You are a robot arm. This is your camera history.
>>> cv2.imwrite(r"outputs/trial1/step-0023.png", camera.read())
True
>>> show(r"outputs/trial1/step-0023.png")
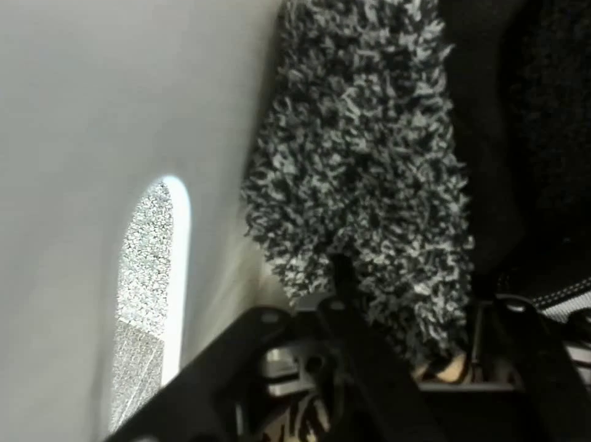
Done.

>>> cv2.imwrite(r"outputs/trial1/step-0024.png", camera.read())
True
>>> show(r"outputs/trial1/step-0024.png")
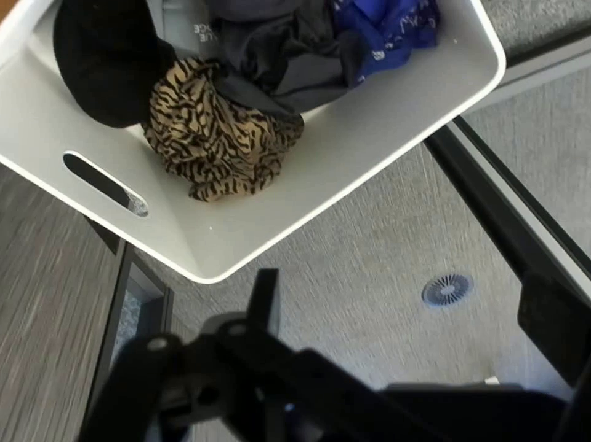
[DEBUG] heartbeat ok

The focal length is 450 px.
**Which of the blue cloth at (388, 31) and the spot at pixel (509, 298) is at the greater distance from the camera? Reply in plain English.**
The spot at pixel (509, 298) sits farther back.

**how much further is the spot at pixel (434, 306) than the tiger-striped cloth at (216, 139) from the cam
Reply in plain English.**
Around 1488 mm deeper.

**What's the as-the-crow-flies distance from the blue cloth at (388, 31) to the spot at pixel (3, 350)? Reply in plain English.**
Estimated: 780 mm.

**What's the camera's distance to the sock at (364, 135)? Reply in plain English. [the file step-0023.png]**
About 128 mm.

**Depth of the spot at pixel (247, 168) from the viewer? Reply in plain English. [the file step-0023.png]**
It's roughly 138 mm from the lens.

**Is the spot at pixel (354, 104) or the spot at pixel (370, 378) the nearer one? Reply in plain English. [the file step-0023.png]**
The spot at pixel (370, 378) is closest.

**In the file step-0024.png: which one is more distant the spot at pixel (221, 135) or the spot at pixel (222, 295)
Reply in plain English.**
The spot at pixel (222, 295) is deeper.

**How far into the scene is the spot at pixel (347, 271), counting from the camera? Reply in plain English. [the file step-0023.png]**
Maybe 141 mm.

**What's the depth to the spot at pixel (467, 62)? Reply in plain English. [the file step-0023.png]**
Close to 136 mm.

